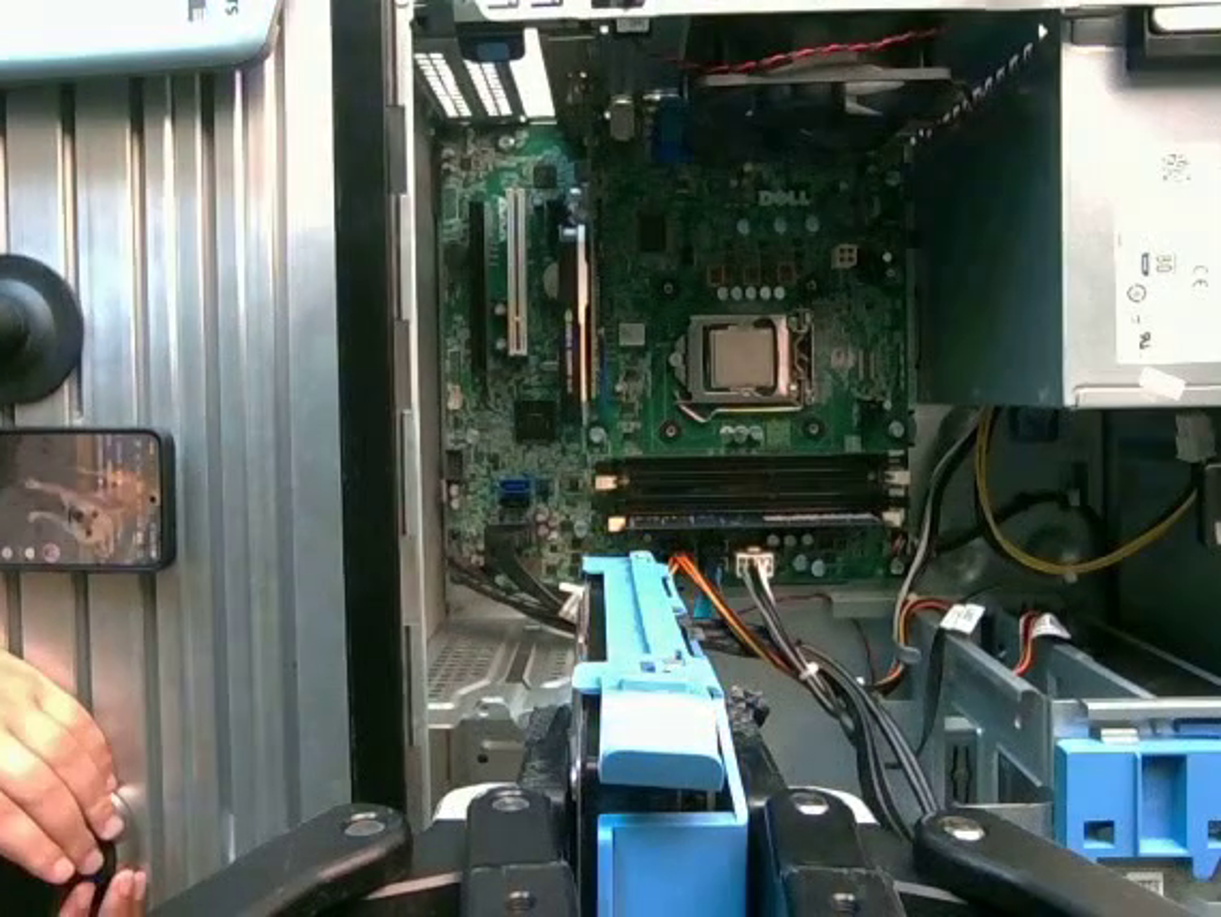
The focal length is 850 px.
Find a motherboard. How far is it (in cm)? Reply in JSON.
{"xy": [680, 365], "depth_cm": 44.2}
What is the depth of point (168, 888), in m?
0.482
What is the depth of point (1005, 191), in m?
0.345
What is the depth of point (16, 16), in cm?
44.1
